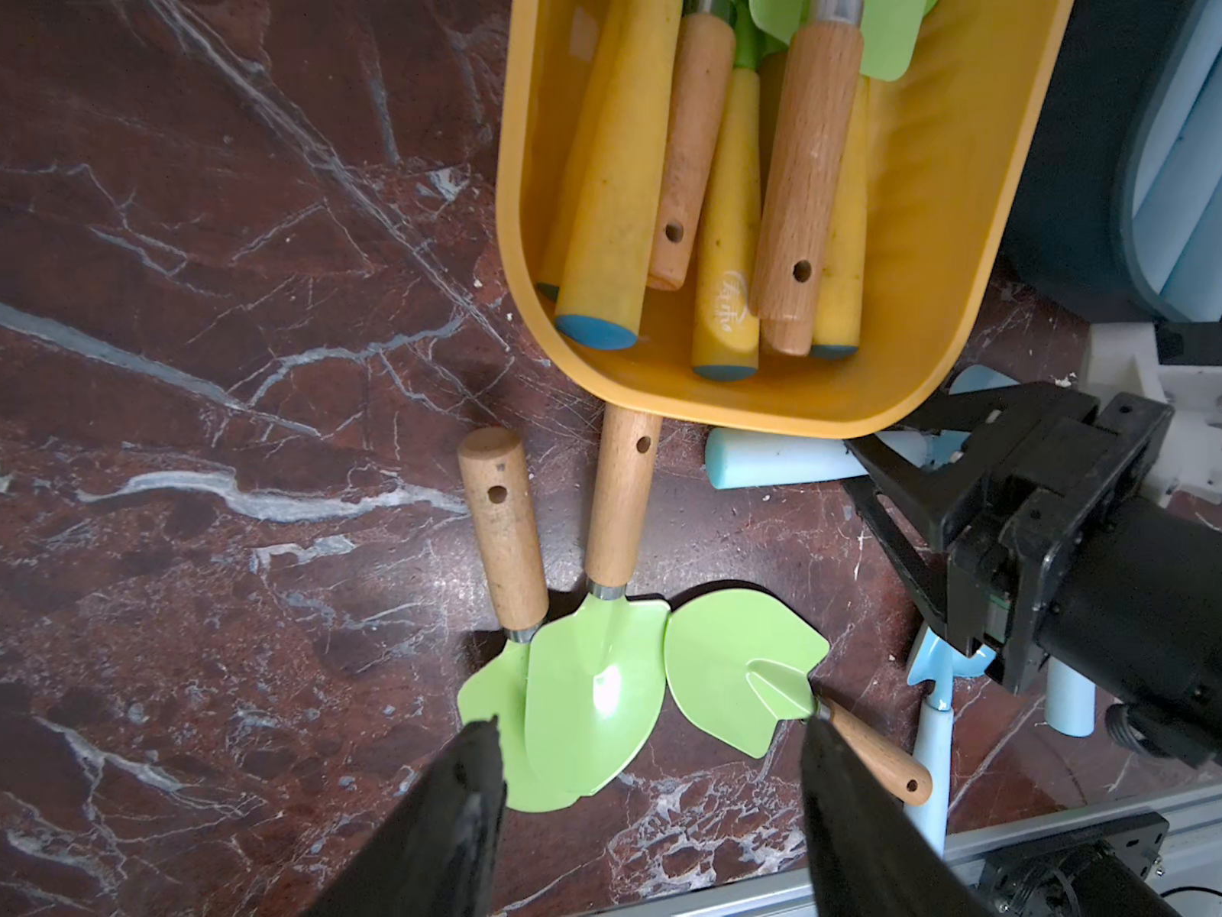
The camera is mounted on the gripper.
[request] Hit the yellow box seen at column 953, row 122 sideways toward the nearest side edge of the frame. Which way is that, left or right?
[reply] right
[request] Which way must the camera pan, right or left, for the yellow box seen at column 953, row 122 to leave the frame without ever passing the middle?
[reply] left
